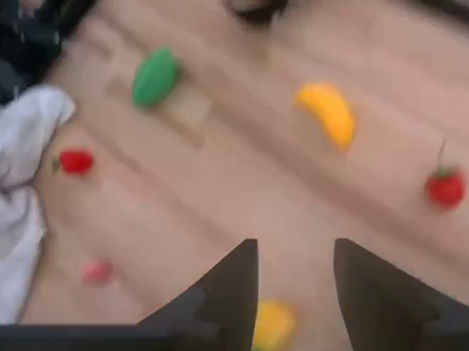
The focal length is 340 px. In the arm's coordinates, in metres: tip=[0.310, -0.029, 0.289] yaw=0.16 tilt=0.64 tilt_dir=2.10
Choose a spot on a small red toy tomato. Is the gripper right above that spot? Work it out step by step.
Small red toy tomato: pixel (445, 188)
Going straight down, the gripper lands at: (345, 265)
Gap right in the image: about 0.108 m
Gap up in the image: about 0.079 m
Image right, in the arm's axes = (cos(yaw), sin(yaw)) = (cos(0.16), sin(0.16)) = (0.987, 0.159)
Image up, in the arm's axes = (-sin(yaw), cos(yaw)) = (-0.159, 0.987)
Move = gap right * image right + gap up * image up = 0.108 * (0.987, 0.159) + 0.079 * (-0.159, 0.987) = (0.094, 0.095) m
Goal = tip + move = (0.310, -0.029) + (0.094, 0.095) = (0.404, 0.066) m
Length of the move = sqrt(0.094^2 + 0.095^2) = 0.134 m
Lined up (within 0.02 m)? 0.134 >= 0.02, so no
